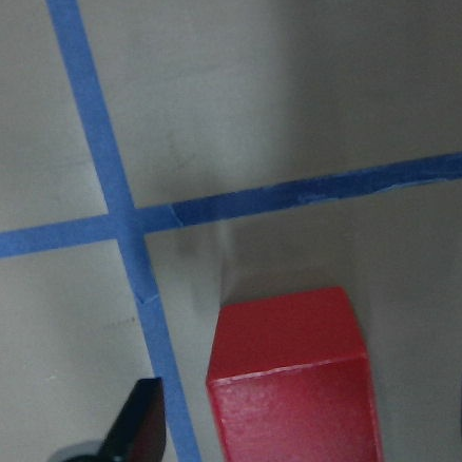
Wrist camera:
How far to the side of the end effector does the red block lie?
left: 0.3in
